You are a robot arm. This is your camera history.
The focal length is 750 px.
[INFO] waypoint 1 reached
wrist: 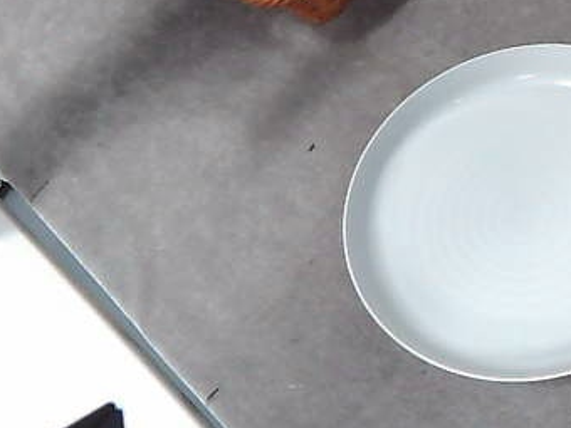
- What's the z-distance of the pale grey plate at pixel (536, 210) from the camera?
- Approx. 37.9 centimeters
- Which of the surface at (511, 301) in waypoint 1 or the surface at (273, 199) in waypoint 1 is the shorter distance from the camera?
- The surface at (511, 301) in waypoint 1
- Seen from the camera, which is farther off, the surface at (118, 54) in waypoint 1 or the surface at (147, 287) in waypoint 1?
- The surface at (118, 54) in waypoint 1
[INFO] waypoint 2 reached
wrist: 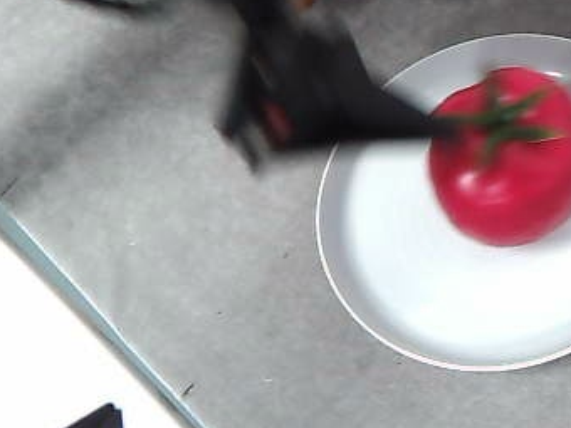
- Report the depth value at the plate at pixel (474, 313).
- Approx. 36.6 centimeters
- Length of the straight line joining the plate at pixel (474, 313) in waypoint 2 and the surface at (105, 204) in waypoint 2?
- Approx. 25.9 centimeters
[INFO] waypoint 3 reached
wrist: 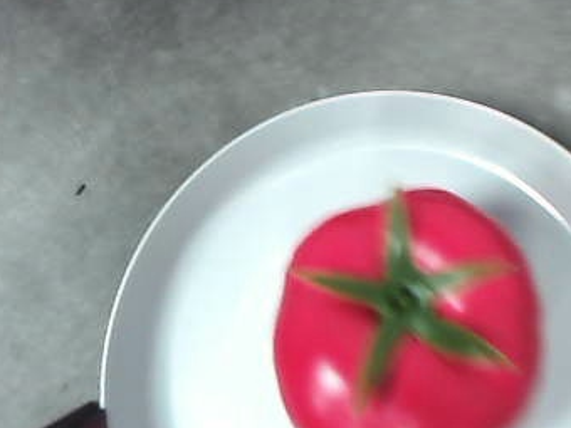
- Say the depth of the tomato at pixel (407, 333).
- Approx. 19.1 centimeters
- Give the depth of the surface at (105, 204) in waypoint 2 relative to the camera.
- Approx. 50.7 centimeters
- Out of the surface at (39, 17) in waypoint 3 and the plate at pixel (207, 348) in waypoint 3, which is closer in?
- The plate at pixel (207, 348) in waypoint 3
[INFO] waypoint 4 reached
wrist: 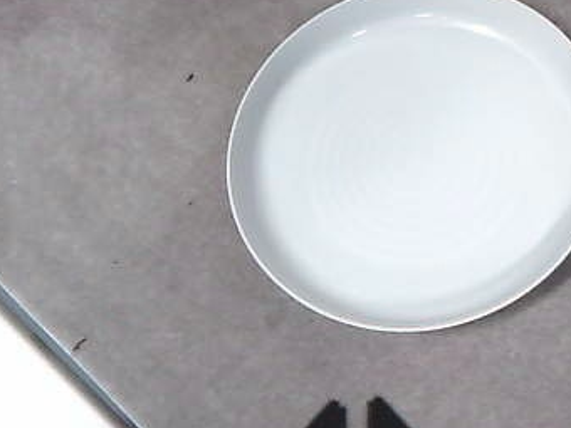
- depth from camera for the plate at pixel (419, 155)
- Approx. 37.8 centimeters
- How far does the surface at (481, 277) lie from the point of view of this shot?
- Approx. 34.7 centimeters
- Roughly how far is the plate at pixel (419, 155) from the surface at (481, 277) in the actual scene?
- Approx. 7.1 centimeters
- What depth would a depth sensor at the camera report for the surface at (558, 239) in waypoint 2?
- Approx. 36.3 centimeters
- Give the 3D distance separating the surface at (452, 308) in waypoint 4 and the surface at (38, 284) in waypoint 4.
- Approx. 22.2 centimeters
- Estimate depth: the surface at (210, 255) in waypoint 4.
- Approx. 39.5 centimeters
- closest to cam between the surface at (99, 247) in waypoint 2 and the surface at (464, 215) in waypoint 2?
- The surface at (464, 215) in waypoint 2
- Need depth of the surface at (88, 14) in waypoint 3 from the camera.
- Approx. 33.2 centimeters
